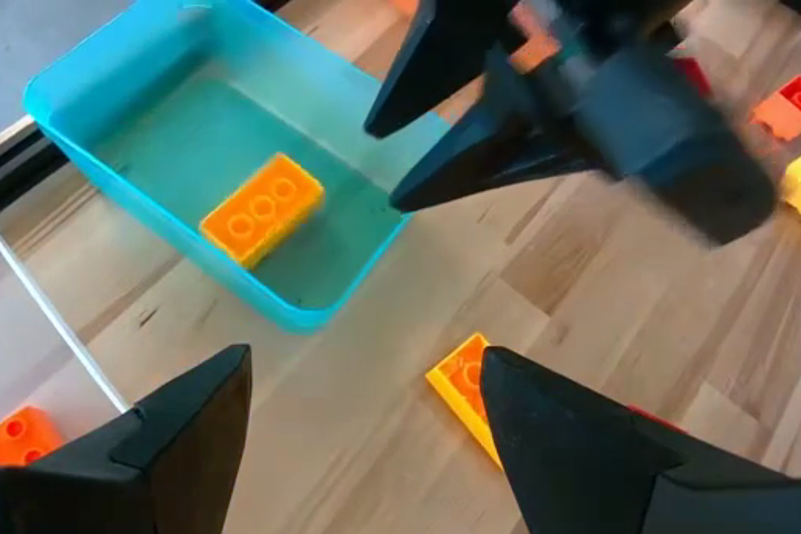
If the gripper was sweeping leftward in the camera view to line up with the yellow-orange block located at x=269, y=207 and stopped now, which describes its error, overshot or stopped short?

Stopped short.

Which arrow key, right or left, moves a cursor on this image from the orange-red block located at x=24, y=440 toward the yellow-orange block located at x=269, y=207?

Right.

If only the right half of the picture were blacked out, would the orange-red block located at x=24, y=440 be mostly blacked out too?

No.

